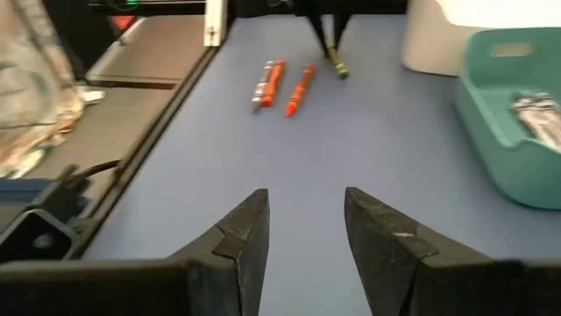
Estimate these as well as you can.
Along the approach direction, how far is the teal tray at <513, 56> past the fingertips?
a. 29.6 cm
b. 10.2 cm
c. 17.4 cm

c

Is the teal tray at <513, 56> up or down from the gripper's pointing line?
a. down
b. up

b

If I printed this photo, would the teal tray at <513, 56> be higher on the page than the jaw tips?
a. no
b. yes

b

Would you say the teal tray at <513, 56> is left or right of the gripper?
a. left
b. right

b

